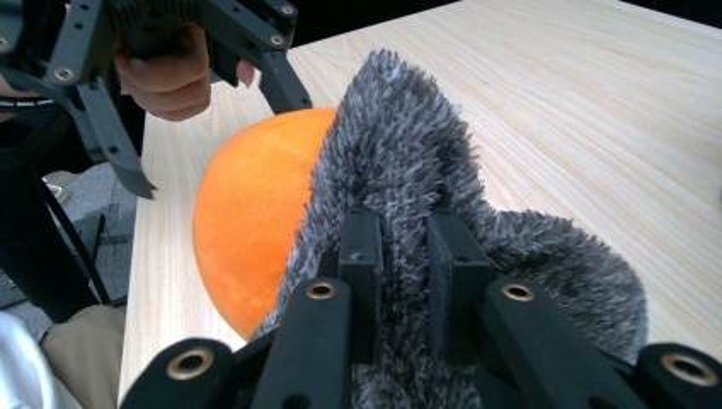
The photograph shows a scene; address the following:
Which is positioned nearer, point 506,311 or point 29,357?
point 506,311

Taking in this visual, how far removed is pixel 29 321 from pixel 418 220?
141.4 cm

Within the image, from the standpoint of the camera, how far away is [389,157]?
9.9 centimetres

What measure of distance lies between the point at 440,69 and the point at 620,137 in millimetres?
193

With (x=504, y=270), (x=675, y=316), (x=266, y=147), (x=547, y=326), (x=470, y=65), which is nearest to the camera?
(x=547, y=326)

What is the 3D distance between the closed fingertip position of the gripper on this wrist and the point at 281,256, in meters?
0.034

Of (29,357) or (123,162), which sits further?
(29,357)

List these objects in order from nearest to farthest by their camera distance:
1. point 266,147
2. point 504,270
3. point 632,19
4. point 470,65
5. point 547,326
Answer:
1. point 547,326
2. point 504,270
3. point 266,147
4. point 470,65
5. point 632,19

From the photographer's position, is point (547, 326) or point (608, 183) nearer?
point (547, 326)

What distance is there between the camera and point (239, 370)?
0.063m

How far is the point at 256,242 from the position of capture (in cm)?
11.9

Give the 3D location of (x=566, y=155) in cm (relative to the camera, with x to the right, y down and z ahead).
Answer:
(15.8, -3.8, 28.2)

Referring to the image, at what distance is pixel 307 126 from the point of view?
130 millimetres

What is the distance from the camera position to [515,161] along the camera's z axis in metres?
0.285

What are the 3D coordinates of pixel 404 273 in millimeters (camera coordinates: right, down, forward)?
(11, 16, 89)

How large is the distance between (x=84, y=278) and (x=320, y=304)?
1.800 feet

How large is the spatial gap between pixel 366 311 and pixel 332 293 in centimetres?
1.0

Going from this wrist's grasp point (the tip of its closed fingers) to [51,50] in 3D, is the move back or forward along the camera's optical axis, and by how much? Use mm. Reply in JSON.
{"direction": "forward", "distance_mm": 29}

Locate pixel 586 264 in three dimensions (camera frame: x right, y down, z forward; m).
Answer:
(0.059, 0.015, 0.096)

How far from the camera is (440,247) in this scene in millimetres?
80

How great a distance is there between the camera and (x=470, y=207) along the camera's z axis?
10.2 centimetres

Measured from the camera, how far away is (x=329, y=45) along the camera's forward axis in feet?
1.619

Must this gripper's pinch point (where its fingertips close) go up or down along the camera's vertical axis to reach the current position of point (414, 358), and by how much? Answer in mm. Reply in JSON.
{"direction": "down", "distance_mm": 28}

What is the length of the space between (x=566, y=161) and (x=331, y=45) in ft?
1.121

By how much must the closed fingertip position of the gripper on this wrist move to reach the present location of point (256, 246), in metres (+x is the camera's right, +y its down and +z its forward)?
(-0.042, 0.005, 0.006)

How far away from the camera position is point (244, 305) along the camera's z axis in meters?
0.119

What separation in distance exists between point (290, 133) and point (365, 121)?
0.121 ft
